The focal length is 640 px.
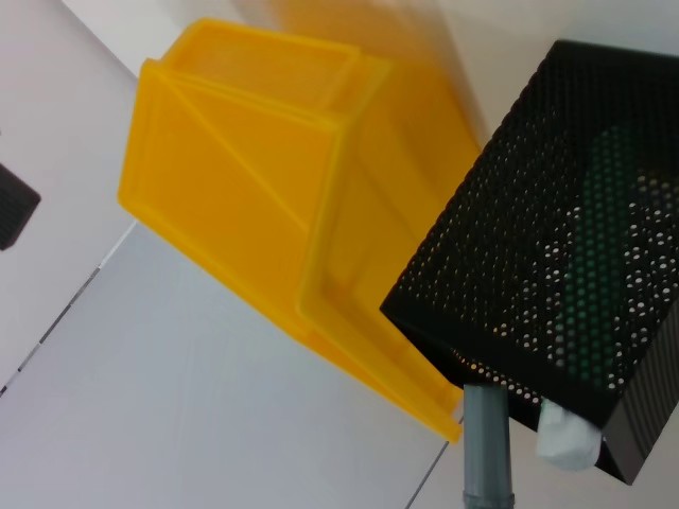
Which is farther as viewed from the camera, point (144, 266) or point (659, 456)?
point (144, 266)

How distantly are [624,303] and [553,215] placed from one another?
3.4 cm

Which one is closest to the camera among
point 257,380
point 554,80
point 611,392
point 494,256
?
point 611,392

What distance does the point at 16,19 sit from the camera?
0.537 m

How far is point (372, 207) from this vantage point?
258mm

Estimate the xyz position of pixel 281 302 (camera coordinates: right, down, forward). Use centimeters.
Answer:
(-3.3, 3.0, 42.2)

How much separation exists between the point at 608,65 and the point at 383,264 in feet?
0.377

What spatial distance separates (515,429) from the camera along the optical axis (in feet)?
1.349

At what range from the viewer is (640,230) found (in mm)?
173

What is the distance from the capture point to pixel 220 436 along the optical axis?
19.78 inches

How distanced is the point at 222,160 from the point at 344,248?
12.9 cm

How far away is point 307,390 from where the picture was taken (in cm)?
48.8

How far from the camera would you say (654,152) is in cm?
18.2

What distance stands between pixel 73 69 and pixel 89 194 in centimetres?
11.7

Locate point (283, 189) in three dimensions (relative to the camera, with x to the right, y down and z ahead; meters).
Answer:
(-0.029, -0.040, 0.386)

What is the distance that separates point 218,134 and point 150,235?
33.8cm

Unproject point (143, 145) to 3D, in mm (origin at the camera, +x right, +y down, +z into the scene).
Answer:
(-93, -55, 319)

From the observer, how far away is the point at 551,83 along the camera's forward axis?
211mm

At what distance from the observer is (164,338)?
57.7 cm

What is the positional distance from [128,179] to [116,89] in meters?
0.333

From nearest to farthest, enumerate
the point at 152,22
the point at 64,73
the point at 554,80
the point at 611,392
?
the point at 611,392 → the point at 554,80 → the point at 152,22 → the point at 64,73

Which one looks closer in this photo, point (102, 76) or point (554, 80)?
point (554, 80)

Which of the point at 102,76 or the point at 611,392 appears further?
the point at 102,76
